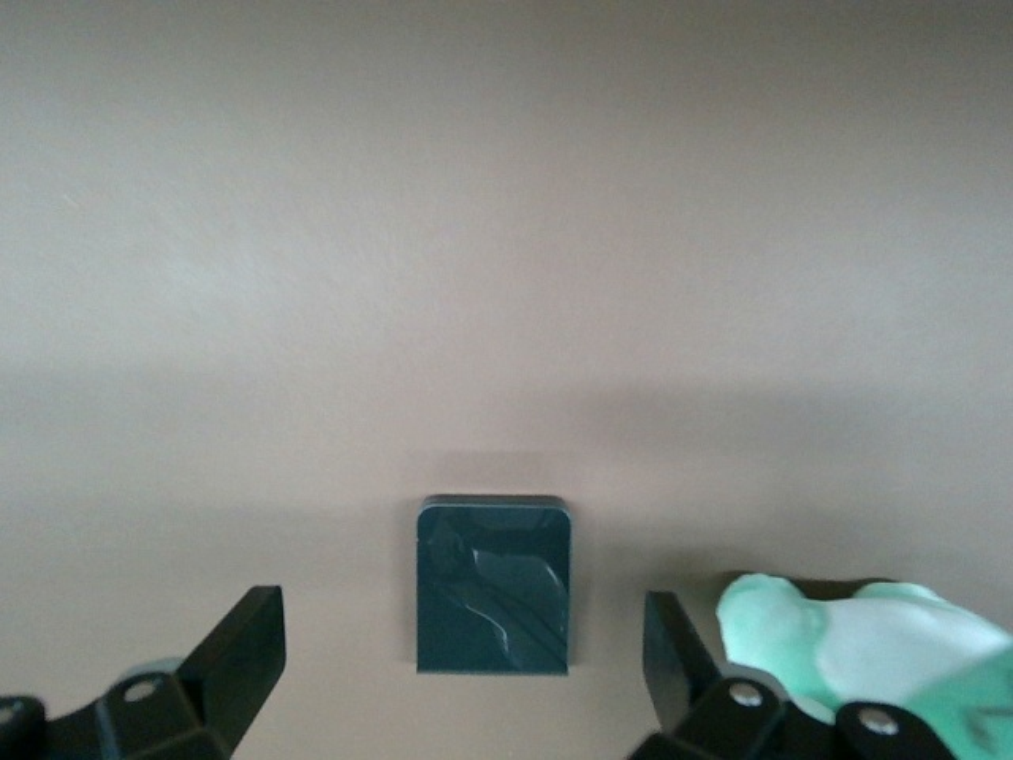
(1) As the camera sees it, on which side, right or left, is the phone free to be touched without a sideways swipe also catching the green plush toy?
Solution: left
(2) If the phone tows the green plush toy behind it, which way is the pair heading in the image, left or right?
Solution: left
